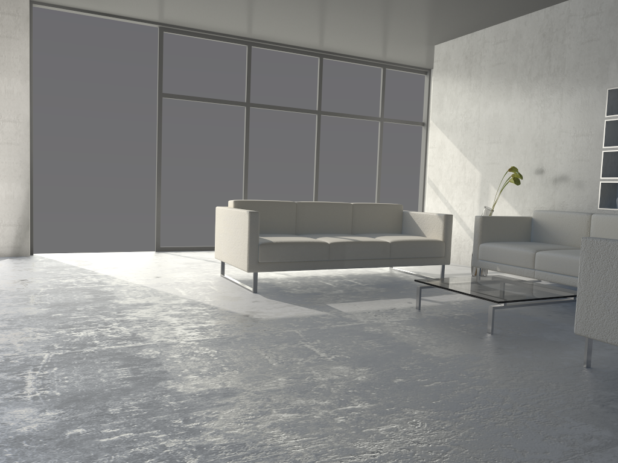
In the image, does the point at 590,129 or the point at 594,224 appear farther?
the point at 590,129

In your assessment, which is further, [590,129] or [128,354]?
[590,129]

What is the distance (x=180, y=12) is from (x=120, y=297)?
324 cm

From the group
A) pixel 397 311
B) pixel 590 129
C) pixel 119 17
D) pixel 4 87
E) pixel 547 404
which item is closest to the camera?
pixel 547 404

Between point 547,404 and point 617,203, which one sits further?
point 617,203

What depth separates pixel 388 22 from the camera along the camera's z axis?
5484mm

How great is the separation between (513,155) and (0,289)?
14.9ft

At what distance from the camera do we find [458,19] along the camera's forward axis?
5.31 meters

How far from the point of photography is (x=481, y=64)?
5.61m

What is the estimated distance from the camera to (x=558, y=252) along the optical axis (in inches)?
152

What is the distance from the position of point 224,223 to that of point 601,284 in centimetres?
280

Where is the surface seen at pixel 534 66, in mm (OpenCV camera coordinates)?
(2111, -1552, 5013)

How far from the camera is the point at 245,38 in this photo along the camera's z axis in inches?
245

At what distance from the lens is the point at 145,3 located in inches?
204

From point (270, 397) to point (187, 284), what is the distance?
2.30 meters

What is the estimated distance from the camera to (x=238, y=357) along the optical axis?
238 centimetres

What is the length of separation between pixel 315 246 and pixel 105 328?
172 cm

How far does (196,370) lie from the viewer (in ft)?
7.21

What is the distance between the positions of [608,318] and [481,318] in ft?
3.61

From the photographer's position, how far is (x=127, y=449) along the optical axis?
1.53 meters

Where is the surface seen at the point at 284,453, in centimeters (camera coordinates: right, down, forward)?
(-7, 64, 154)

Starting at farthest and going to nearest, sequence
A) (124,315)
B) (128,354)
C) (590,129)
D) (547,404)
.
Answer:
(590,129) > (124,315) > (128,354) > (547,404)

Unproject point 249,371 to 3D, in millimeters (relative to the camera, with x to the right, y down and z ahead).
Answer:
(-245, 579, 2209)
